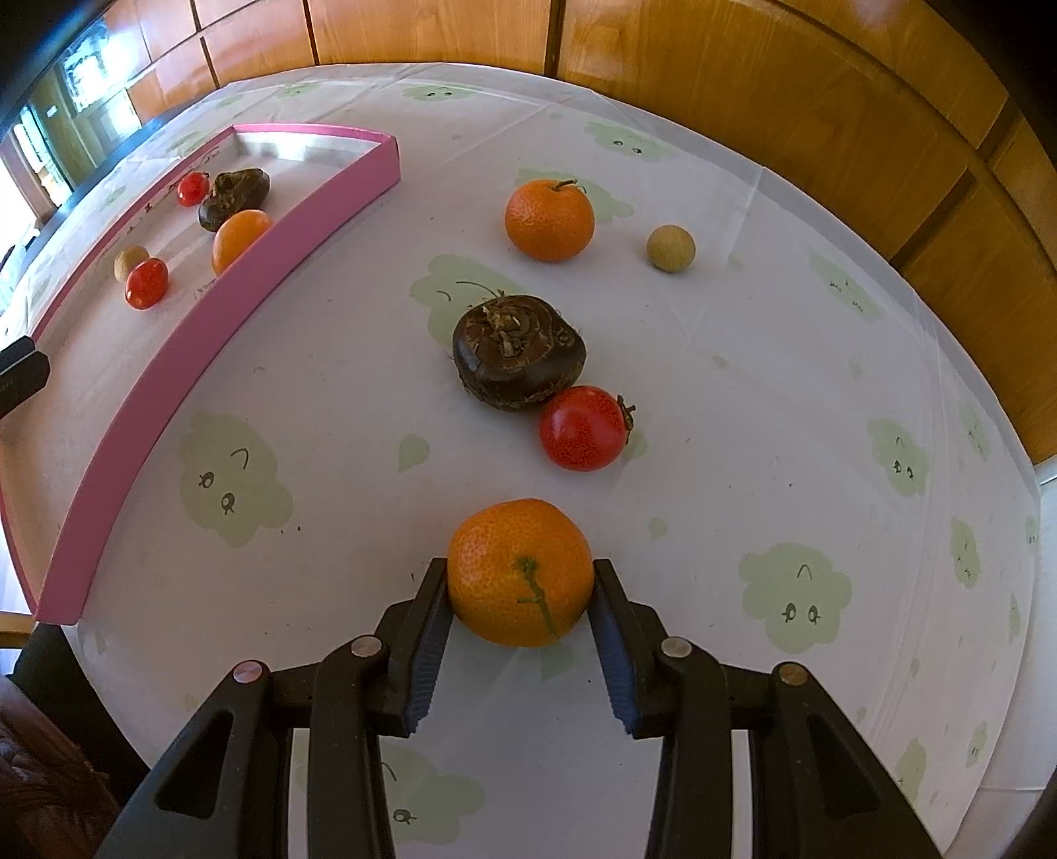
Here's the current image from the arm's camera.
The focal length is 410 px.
> Which has the narrower real-world width, the dark brown fruit at [519, 354] or the small pale fruit at [671, 246]?
The small pale fruit
> To reach where the mandarin sits, must the small pale fruit at [671, 246] move closer to the camera or farther from the camera?
Closer
> From the viewpoint of the camera, is the small pale fruit at [671, 246] to the right or left of the pink-rimmed tray at [218, 344]?
Right
> Does the red tomato at [582, 428] measure less than 0.07 m in width? Answer yes or no.
Yes
